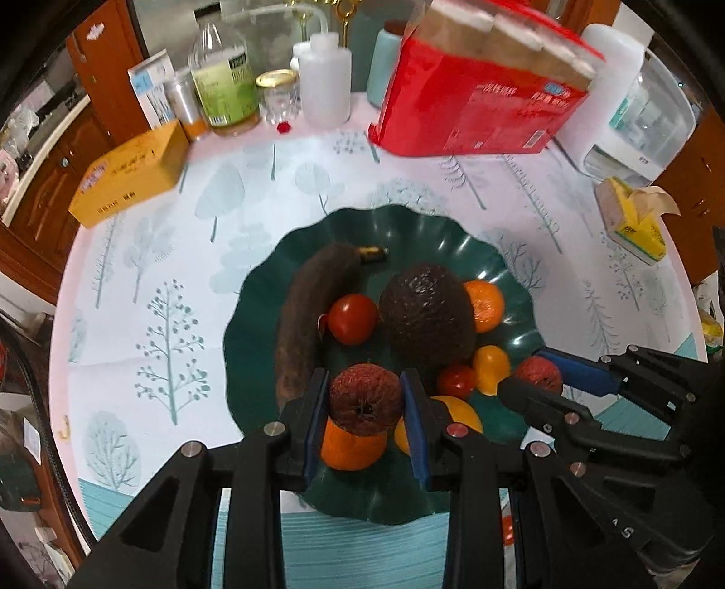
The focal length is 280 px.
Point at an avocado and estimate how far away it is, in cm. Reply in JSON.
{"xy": [426, 311], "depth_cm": 15.9}
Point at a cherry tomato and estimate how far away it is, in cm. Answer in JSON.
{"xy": [353, 313], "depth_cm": 18.1}
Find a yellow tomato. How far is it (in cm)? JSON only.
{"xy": [492, 364], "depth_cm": 17.6}
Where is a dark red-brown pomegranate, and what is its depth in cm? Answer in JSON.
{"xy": [366, 393], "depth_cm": 10.3}
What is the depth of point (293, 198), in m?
0.254
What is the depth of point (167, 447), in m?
0.168
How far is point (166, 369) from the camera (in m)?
0.191
